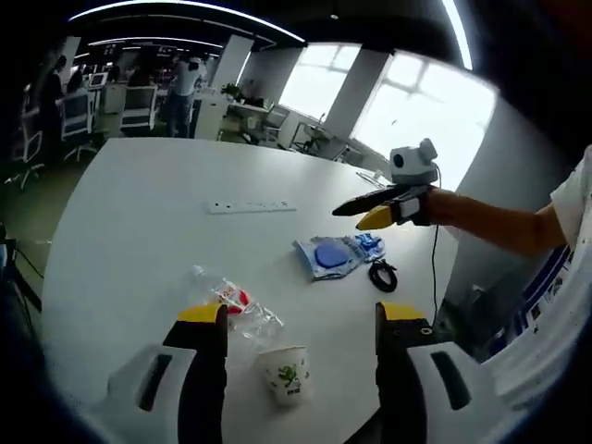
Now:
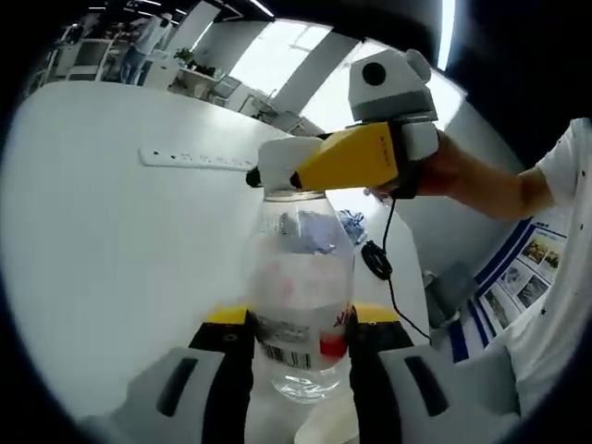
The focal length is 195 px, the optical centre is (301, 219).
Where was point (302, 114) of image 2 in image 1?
[351, 135]
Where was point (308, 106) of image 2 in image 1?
[357, 127]
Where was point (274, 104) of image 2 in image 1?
[325, 129]
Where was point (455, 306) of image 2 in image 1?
[502, 322]
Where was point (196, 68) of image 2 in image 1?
[245, 101]
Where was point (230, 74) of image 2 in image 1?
[279, 103]
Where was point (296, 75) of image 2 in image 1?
[340, 98]
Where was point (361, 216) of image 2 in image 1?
[378, 239]
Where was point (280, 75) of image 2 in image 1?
[326, 99]
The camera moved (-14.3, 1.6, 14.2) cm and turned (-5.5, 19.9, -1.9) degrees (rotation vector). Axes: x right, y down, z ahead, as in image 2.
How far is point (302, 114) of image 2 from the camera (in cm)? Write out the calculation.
In image 1: (351, 135)
Lens distortion: too large to triangulate
Depth ≈ 264.9 cm
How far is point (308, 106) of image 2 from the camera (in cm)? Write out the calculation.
In image 1: (357, 127)
Lens distortion: too large to triangulate
Depth ≈ 259.7 cm
